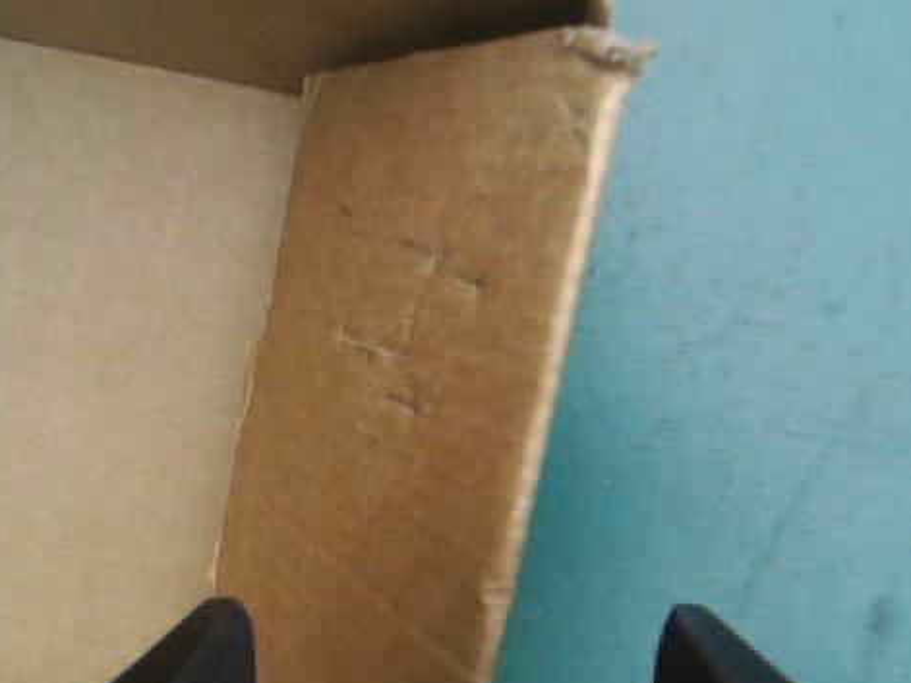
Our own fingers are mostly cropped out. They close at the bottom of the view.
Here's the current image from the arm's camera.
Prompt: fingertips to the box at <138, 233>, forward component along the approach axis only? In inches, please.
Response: Roughly 5.4 inches.

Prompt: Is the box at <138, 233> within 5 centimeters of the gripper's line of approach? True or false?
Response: False.

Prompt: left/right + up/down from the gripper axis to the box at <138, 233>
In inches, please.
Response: Left 3.1 inches, then up 1.3 inches.

